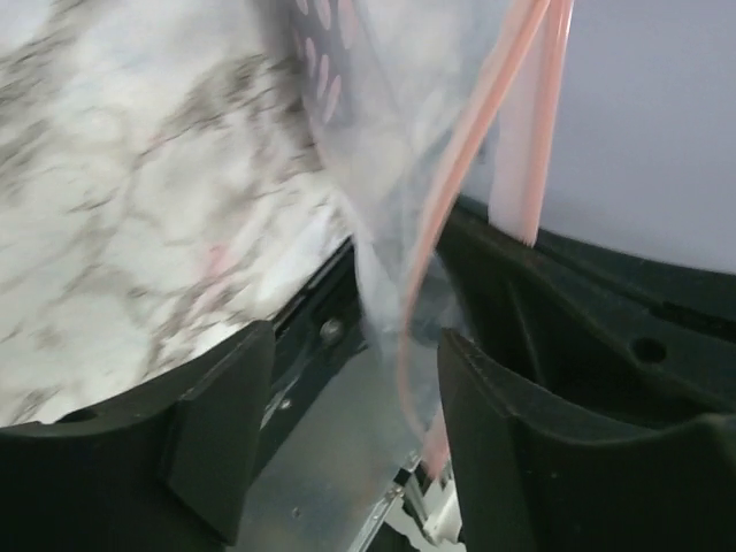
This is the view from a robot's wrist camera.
| the spot at pixel (21,81) depth | 0.233 meters |
| d(the spot at pixel (229,246), the spot at pixel (21,81)) | 0.175 meters |
| the spot at pixel (306,219) z-depth | 0.442 meters |
| depth at the spot at pixel (610,445) | 0.043 meters |
| the spot at pixel (48,59) depth from viewpoint | 0.239 meters |
| the spot at pixel (186,283)/the spot at pixel (116,521) closer to camera | the spot at pixel (116,521) |
| depth to the spot at pixel (229,246) | 0.377 meters |
